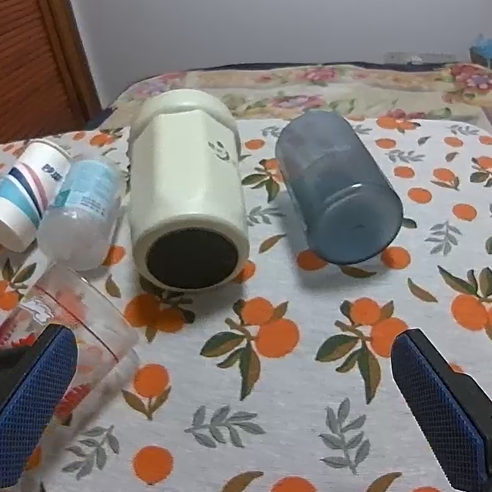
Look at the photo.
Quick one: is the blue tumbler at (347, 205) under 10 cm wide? Yes.
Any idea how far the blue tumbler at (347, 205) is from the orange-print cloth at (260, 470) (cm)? Estimated: 15 cm.
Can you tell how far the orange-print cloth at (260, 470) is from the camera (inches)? Around 6 in.
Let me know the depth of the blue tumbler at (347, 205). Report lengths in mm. The blue tumbler at (347, 205) sits about 215 mm away.
